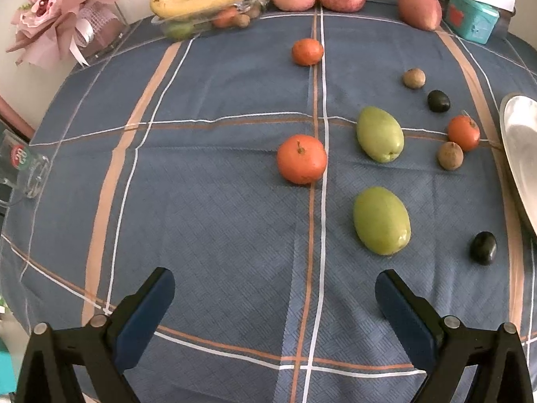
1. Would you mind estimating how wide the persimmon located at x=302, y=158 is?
0.04 metres
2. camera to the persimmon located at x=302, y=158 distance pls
0.17 metres
